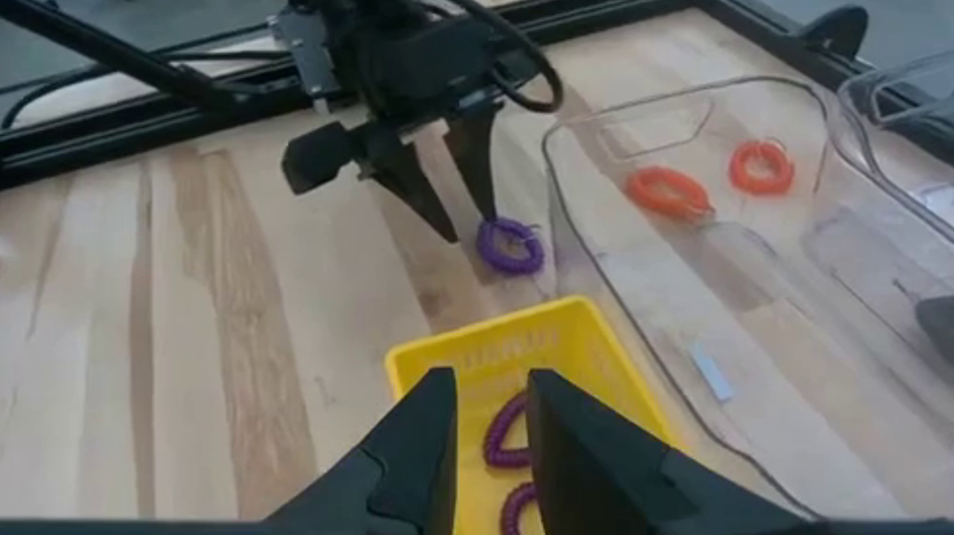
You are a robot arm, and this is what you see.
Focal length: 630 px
Operator: Sweeping the orange coil located at 764,150 farther from the purple coil located at 499,228: fingers go on which side of the orange coil located at 764,150, right or left, in the camera view?
Robot: Left
Operator: Looking from the camera, on which side of the purple coil located at 499,228 would you fail to find the orange coil located at 764,150, left or right?
Robot: Left
